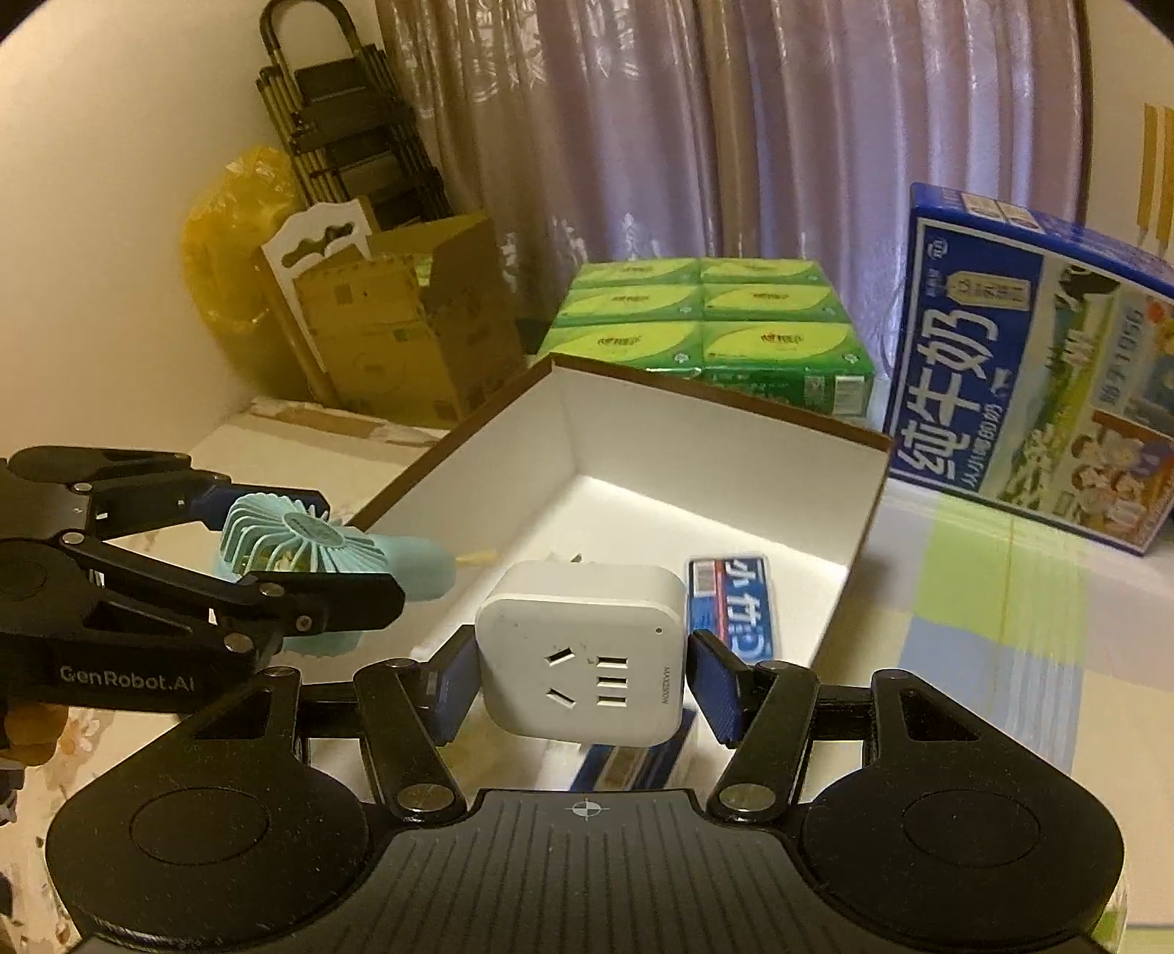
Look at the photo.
How far should the jaws open to grab the white socket adapter at (580, 647)? Round it. Tell me briefly. Somewhere near 5 centimeters.
